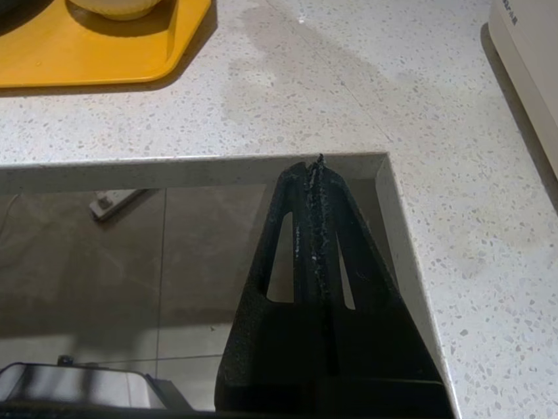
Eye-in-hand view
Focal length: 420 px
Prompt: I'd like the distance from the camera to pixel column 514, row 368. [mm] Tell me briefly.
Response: In camera coordinates, pixel column 514, row 368 has a depth of 241 millimetres.

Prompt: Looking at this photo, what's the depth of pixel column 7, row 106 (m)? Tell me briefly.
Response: Seen from the camera, pixel column 7, row 106 lies at a depth of 0.303 metres.

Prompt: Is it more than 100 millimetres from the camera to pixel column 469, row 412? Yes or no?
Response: yes

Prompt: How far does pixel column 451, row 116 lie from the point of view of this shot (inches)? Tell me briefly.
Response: Looking through the camera, pixel column 451, row 116 is about 12.7 inches away.

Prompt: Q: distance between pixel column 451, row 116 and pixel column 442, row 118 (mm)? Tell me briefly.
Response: Measured in 3D, the distance from pixel column 451, row 116 to pixel column 442, row 118 is 8 millimetres.

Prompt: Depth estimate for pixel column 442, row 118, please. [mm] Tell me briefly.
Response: In camera coordinates, pixel column 442, row 118 has a depth of 321 millimetres.

